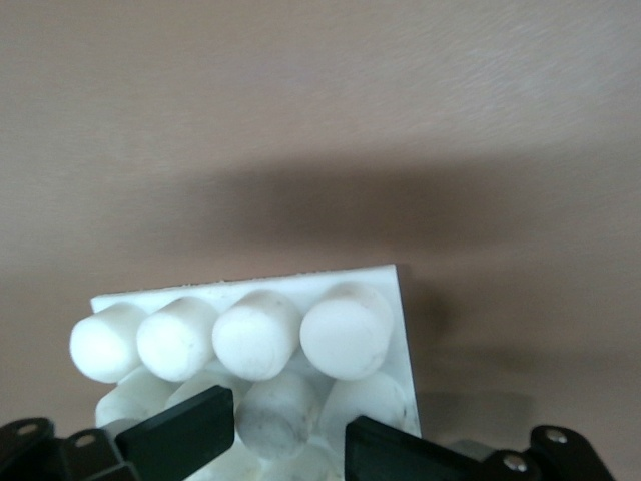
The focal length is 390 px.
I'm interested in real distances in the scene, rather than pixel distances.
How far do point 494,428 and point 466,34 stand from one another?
0.13 metres

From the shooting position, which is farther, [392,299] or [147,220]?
[147,220]

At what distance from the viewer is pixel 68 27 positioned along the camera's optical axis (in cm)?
14.5

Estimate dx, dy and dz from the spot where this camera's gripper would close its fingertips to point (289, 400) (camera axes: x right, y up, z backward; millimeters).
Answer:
(0, 9, 39)

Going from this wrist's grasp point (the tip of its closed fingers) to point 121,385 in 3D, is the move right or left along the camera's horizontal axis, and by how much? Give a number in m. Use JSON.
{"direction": "left", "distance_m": 0.062}

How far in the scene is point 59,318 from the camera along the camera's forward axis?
0.602ft

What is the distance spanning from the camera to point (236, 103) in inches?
5.28

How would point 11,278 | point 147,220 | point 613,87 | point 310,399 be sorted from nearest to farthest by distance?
point 613,87 < point 310,399 < point 147,220 < point 11,278

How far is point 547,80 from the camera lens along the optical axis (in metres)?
0.11

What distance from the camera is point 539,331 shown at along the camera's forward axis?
0.12 metres

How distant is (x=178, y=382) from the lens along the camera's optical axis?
0.14 meters

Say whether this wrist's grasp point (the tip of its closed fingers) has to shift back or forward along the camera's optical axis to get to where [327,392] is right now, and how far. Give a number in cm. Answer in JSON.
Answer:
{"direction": "back", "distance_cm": 2.9}

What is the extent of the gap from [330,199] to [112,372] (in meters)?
0.10

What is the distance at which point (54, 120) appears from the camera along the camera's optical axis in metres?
0.16

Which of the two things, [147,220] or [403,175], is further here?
[147,220]

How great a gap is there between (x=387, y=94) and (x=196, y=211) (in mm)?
81

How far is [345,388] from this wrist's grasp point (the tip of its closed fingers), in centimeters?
4.5

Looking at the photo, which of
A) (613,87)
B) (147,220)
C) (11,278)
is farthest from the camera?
(11,278)

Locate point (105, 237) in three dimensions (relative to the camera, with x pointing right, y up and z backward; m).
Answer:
(-0.093, 0.002, -0.164)

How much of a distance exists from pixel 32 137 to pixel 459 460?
0.20 metres

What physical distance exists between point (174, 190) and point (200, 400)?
77mm

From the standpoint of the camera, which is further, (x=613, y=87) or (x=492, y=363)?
(x=492, y=363)

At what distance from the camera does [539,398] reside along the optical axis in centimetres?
12.8

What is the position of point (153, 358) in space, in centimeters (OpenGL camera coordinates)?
(-5.7, -3.9, -12.9)

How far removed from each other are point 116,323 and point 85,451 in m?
0.05

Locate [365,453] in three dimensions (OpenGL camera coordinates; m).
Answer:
(0.012, -0.058, -0.106)

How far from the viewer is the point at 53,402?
0.20 meters
